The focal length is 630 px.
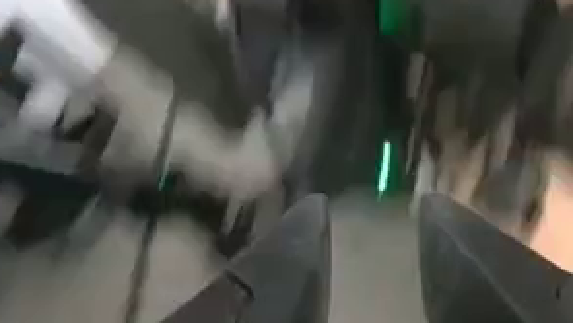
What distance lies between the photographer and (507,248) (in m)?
0.08

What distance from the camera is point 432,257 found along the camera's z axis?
96mm

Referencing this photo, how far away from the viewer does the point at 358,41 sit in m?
0.34

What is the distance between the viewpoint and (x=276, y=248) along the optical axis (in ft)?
0.28

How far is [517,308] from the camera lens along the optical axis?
0.221 feet
